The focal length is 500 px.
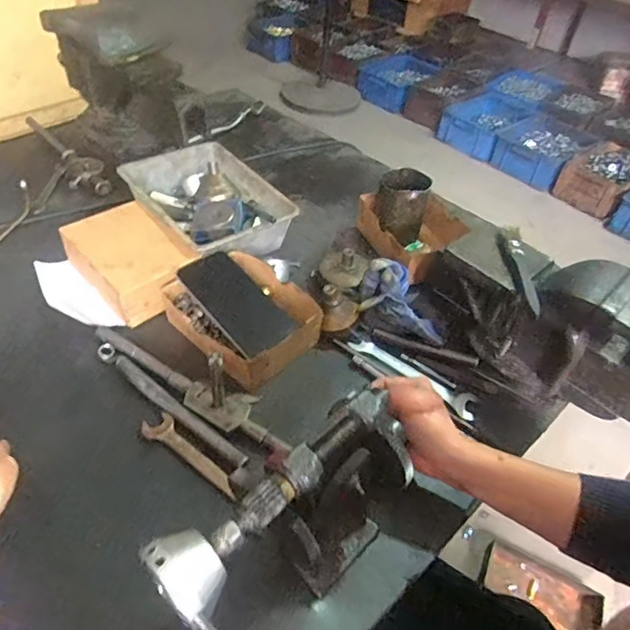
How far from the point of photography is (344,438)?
352 mm

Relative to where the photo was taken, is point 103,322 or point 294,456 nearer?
point 294,456

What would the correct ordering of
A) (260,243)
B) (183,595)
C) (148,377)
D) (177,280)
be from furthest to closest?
1. (260,243)
2. (177,280)
3. (148,377)
4. (183,595)

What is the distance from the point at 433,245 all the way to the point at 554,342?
0.291m

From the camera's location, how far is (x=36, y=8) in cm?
178.0

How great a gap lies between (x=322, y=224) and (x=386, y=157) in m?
1.877

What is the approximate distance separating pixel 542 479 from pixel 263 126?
90.0cm

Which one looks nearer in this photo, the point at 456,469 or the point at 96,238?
the point at 456,469

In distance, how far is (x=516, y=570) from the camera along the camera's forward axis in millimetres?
1041

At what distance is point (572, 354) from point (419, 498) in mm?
244

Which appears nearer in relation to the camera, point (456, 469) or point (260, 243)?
point (456, 469)

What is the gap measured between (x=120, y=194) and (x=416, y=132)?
6.544 ft

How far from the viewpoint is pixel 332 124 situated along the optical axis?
2543 millimetres

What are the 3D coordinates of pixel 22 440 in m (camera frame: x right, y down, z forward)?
(-0.337, 0.145, 0.571)

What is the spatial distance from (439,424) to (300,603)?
19.7 cm

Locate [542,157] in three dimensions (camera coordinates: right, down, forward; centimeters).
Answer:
(109.6, -76.2, 239.2)

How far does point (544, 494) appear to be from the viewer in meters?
0.450

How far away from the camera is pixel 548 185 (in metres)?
2.475

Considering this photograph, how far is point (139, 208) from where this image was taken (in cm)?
71.1

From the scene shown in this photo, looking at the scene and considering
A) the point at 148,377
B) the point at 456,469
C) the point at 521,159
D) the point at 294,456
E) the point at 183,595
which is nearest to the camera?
the point at 183,595

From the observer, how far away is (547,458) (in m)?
1.371

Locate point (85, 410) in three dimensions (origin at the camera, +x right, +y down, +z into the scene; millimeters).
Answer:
(-275, 114, 592)

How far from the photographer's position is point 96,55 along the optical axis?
902mm
